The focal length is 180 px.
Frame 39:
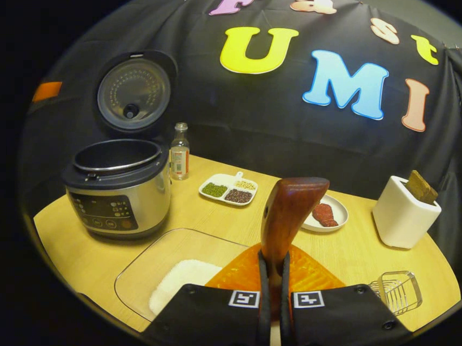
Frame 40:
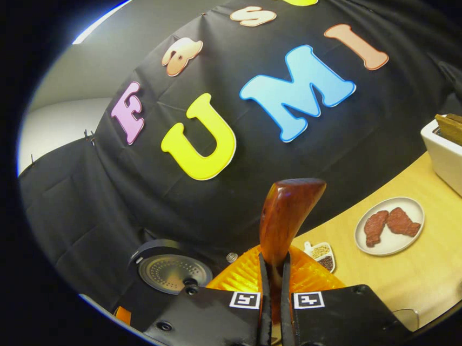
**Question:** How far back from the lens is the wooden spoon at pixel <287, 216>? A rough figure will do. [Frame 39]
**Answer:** It's about 90 millimetres away.

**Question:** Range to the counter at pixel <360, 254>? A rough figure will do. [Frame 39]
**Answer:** Around 275 millimetres.

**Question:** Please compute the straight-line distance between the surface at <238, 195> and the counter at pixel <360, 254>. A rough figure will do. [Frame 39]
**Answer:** It's about 385 millimetres.

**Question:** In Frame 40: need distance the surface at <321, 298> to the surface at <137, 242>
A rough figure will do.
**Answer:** I'd say 1090 millimetres.

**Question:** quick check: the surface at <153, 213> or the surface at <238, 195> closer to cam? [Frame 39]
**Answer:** The surface at <153, 213> is nearer.

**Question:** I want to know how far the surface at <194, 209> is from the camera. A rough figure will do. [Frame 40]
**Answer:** Maybe 821 millimetres.

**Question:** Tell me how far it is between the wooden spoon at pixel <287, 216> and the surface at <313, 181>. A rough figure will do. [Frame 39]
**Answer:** Approximately 27 millimetres.

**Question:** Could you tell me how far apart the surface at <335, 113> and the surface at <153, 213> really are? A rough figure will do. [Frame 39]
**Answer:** Roughly 753 millimetres in a straight line.

